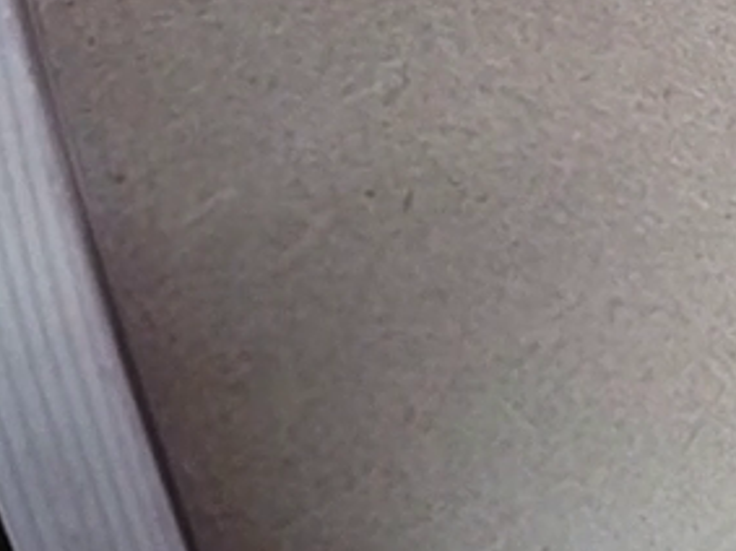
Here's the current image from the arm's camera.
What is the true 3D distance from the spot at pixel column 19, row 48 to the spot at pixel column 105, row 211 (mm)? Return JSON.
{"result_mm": 20}
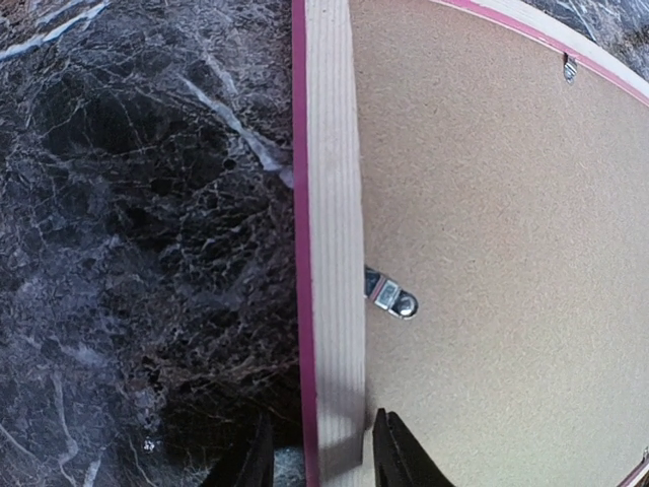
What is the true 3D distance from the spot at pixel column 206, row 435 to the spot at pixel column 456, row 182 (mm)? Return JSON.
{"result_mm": 122}
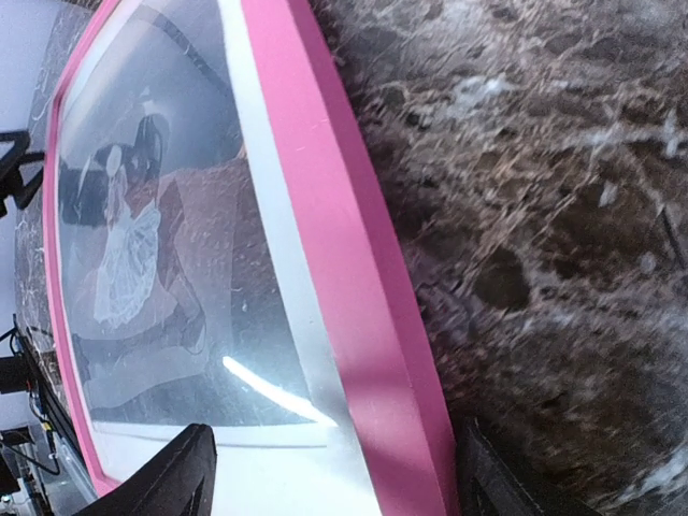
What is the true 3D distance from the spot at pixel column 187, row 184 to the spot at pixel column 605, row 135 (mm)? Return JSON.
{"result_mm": 162}
